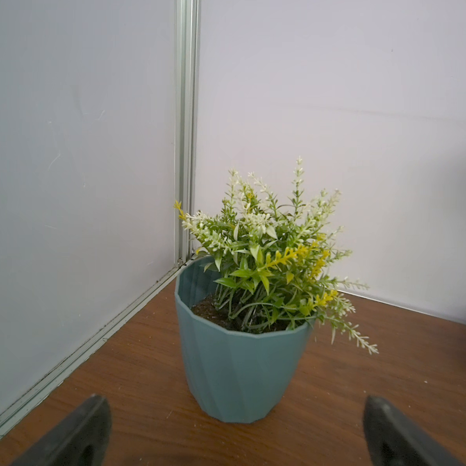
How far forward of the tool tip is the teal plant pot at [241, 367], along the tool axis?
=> Approximately 8.6 centimetres.
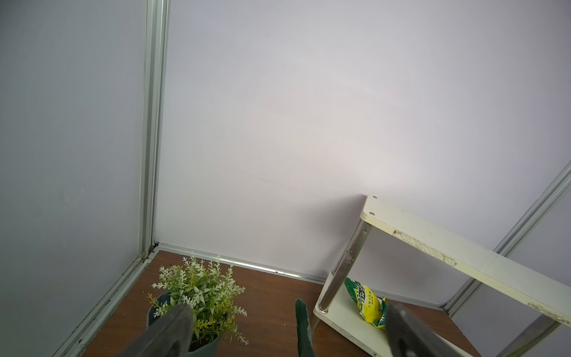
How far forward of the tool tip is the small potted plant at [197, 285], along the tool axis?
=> Approximately 18.0 centimetres.
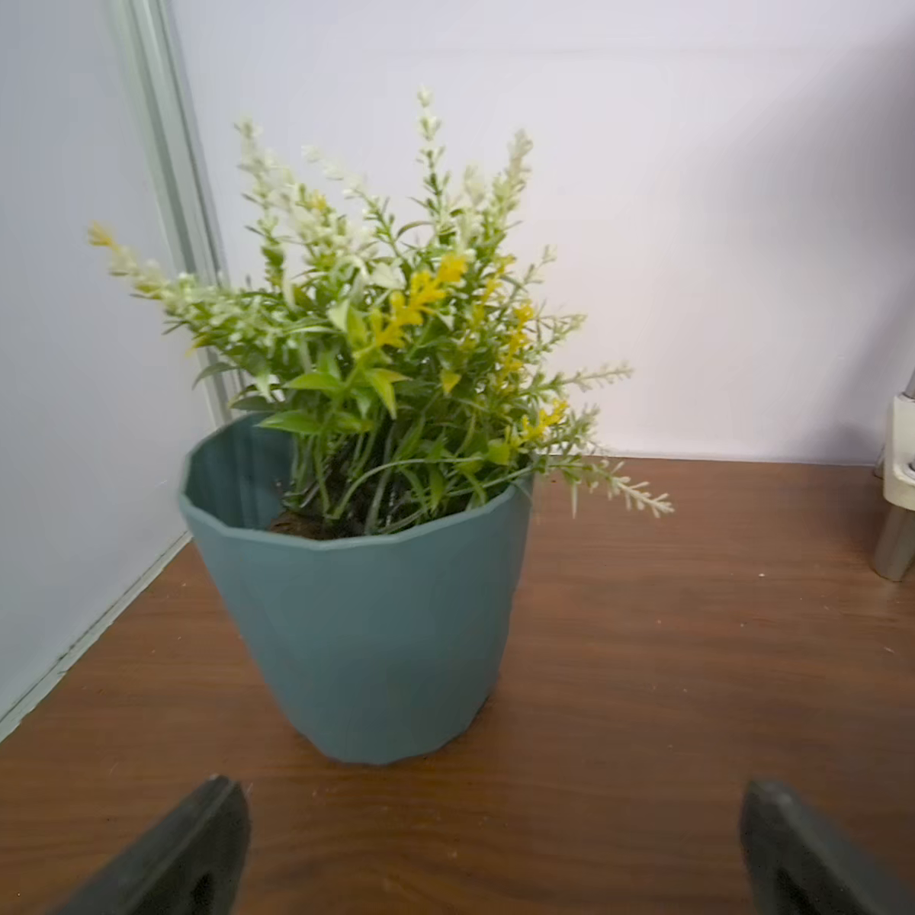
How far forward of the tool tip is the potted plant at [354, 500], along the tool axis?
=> Approximately 8.8 centimetres.
